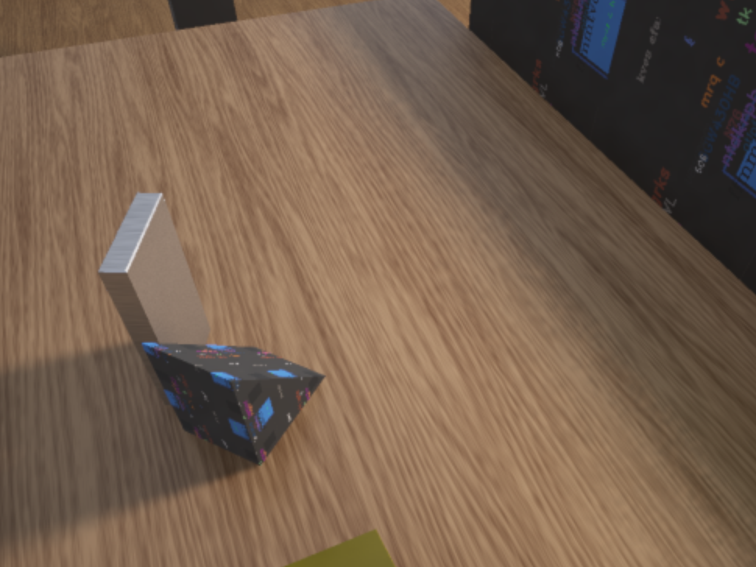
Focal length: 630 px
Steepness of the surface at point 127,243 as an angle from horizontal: 1 deg
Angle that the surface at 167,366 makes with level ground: 90 deg
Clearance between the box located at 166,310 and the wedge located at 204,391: 1.1 centimetres
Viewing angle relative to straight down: 46 deg
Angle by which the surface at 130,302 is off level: 90 deg
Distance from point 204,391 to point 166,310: 7.2 centimetres
